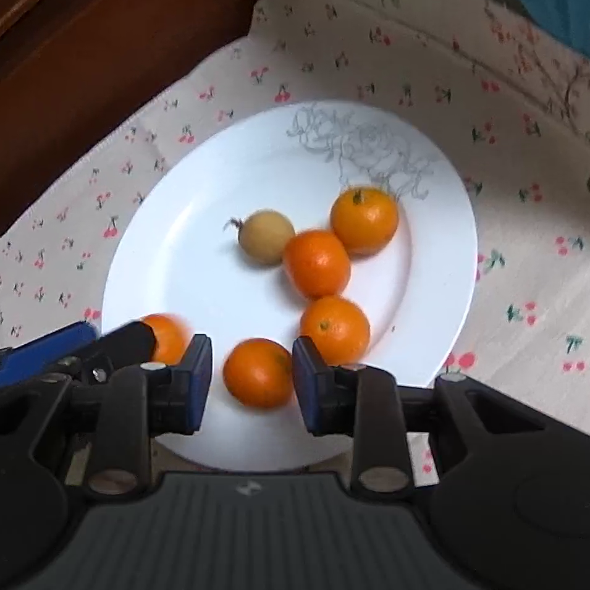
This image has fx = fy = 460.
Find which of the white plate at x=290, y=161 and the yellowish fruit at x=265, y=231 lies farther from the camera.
The white plate is further away.
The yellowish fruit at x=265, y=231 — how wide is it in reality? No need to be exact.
The yellowish fruit at x=265, y=231: about 1 inch.
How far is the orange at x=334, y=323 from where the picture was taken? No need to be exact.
I'd say 7 inches.
